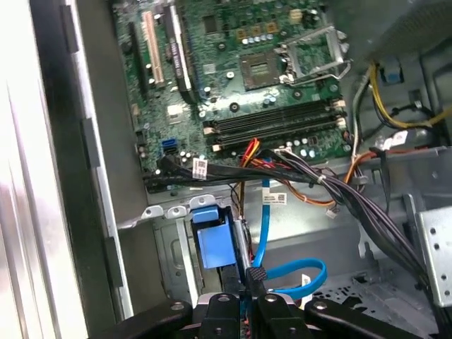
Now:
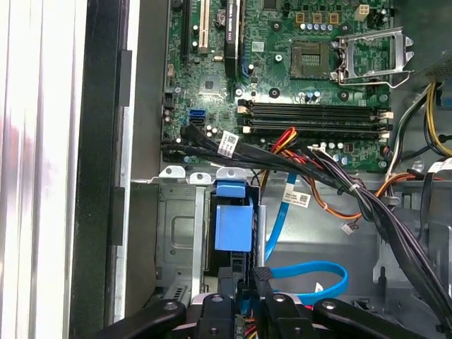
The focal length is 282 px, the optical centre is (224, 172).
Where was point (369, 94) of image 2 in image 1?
[320, 88]
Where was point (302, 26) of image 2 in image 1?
[244, 41]
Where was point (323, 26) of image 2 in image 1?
[263, 37]
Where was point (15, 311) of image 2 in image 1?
out of view
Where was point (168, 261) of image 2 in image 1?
[175, 283]
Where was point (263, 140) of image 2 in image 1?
[234, 153]
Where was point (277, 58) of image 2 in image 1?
[230, 75]
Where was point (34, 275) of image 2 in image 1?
[57, 326]
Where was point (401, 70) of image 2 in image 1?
[342, 61]
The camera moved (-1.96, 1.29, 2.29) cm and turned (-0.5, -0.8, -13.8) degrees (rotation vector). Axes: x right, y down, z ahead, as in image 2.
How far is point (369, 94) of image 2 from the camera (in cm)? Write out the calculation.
Match in image 1: (320, 88)
Lens distortion: small
With the camera's turn undone = (320, 88) rotated by (0.5, 0.8, 13.8) degrees = (342, 111)
Shift in x = 342 - 369 = -27 px
Pixels from centre = 342 - 224 = 118 px
Depth = (focal length * move right - pixels from centre * move ahead) / shift = (282 * (-1.96) - 118 * 2.29) / (-27) = (-552.72 - 270.22) / (-27) = -822.94 / (-27) = 30.5 cm
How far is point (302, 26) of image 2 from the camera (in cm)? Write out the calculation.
Match in image 1: (244, 41)
Lens distortion: small
With the camera's turn undone = (244, 41) rotated by (0.5, 0.8, 13.8) degrees = (279, 47)
Shift in x = 279 - 302 = -23 px
Pixels from centre = 279 - 224 = 55 px
Depth = (focal length * move right - pixels from centre * move ahead) / shift = (282 * (-1.96) - 55 * 2.29) / (-23) = (-552.72 - 125.95) / (-23) = -678.67 / (-23) = 29.5 cm
